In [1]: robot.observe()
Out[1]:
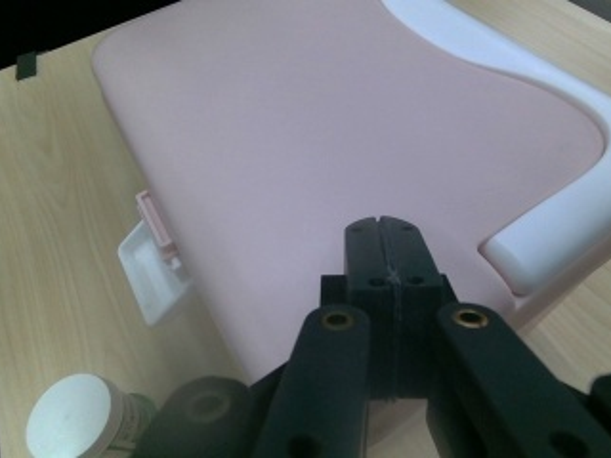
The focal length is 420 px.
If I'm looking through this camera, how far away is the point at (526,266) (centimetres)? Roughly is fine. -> 9 centimeters
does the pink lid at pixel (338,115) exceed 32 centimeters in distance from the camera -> no
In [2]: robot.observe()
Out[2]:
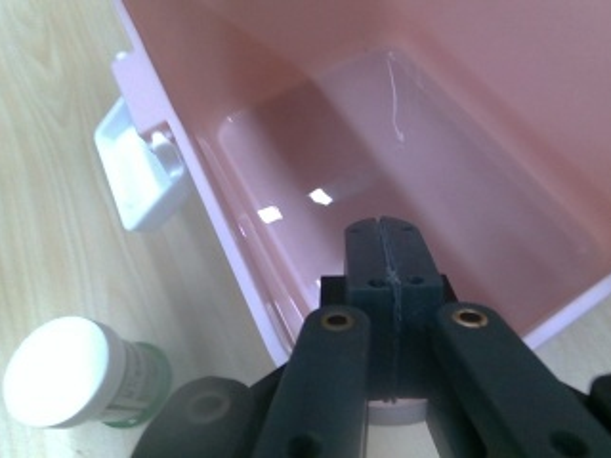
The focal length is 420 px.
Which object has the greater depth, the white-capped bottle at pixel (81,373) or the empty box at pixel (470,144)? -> the empty box
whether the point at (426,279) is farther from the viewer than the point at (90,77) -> no
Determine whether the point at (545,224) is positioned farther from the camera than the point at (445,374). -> yes
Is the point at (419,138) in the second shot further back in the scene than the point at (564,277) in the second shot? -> yes
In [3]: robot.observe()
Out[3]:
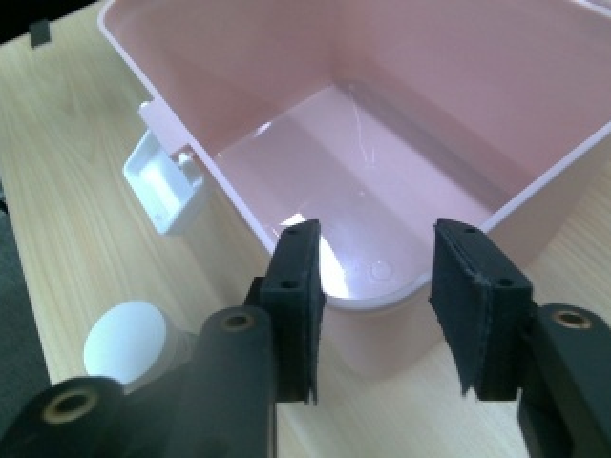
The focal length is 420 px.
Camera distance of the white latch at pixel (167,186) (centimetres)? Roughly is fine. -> 17 centimeters
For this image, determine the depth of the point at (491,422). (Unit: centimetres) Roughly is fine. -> 20 centimeters
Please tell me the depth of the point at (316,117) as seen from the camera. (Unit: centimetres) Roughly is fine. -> 32 centimeters
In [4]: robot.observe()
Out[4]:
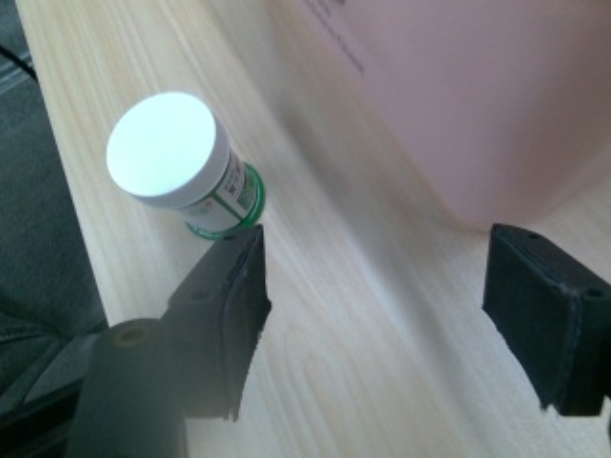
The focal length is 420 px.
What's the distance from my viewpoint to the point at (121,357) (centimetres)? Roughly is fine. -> 7 centimeters
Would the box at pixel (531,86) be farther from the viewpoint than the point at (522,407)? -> no
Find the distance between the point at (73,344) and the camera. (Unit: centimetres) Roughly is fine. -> 31 centimeters
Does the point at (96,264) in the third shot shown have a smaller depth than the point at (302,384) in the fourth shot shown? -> no
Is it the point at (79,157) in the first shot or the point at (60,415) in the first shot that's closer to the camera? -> the point at (60,415) in the first shot
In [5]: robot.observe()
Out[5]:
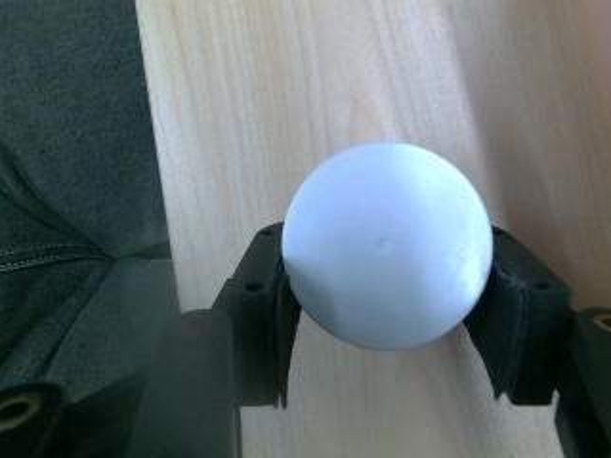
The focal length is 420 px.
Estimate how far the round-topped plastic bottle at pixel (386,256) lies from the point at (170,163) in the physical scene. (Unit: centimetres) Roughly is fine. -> 10 centimeters
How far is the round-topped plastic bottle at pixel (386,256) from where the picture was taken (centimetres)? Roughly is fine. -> 8 centimeters
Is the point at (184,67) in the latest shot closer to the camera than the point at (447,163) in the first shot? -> no
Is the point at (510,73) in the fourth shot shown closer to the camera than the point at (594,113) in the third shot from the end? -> yes
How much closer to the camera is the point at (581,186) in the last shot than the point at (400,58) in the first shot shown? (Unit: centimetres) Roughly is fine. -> 5 centimeters
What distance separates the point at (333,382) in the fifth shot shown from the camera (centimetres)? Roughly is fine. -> 13 centimeters
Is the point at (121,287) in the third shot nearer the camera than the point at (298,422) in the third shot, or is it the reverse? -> the point at (298,422) in the third shot
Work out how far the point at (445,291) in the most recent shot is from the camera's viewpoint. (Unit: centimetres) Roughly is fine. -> 8 centimeters
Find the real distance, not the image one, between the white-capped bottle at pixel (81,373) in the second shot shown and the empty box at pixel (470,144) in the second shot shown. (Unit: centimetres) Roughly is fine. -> 22 centimeters
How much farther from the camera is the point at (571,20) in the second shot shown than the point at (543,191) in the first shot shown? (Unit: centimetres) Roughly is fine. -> 7 centimeters
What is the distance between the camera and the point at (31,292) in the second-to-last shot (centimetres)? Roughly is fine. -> 31 centimeters
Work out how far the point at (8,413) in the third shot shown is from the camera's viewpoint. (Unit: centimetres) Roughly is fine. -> 34 centimeters
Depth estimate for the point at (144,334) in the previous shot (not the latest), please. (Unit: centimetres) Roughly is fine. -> 7 centimeters
